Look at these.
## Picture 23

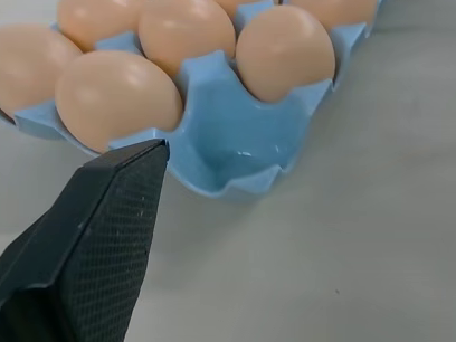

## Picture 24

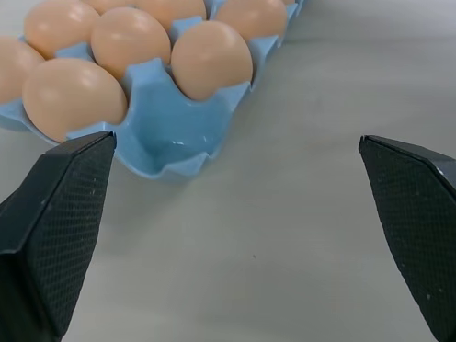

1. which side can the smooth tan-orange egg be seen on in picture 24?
left
